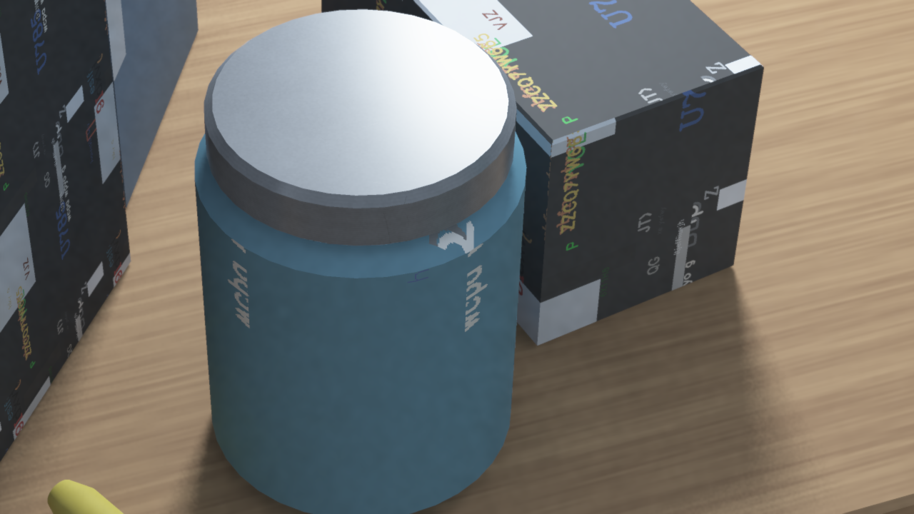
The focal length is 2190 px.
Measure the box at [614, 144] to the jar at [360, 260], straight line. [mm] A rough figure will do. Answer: Roughly 101mm in a straight line.
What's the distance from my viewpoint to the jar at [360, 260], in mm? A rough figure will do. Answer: 488mm from the camera.
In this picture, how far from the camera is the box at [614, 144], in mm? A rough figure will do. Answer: 562mm.
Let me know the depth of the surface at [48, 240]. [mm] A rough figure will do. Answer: Approximately 558mm.
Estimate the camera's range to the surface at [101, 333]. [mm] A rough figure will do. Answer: 597mm.
